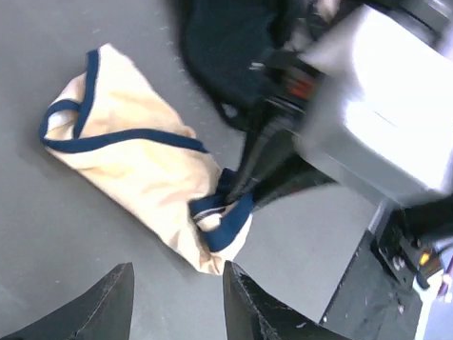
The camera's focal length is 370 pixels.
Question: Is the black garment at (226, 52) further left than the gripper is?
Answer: no

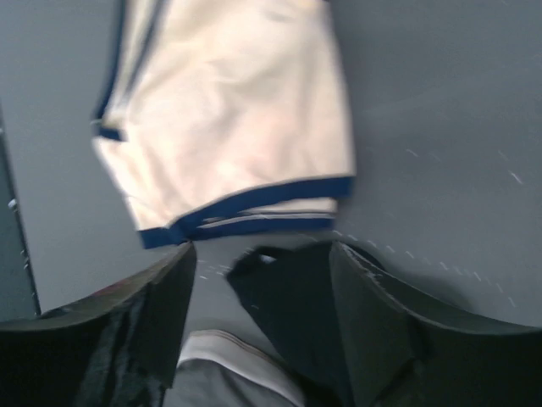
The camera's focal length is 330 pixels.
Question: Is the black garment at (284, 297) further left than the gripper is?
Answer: no

